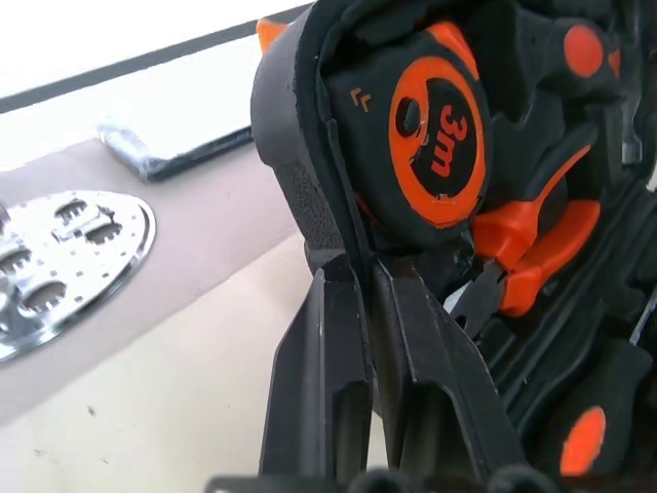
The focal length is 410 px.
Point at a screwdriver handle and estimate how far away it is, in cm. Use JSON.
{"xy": [585, 442], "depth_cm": 13.7}
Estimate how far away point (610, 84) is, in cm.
16.7
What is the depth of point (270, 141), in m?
0.093
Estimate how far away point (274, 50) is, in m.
0.090
